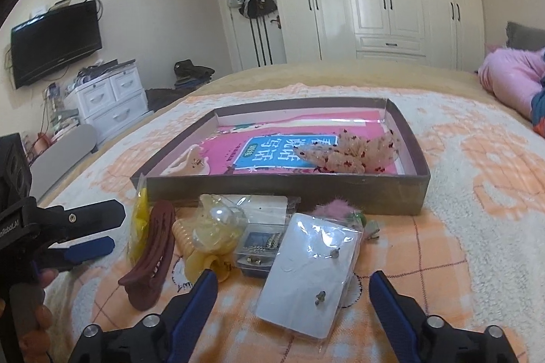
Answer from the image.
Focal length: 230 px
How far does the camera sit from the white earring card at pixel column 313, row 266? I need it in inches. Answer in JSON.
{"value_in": 4.8}

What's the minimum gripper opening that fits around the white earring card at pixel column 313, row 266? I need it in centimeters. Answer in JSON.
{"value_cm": 4.1}

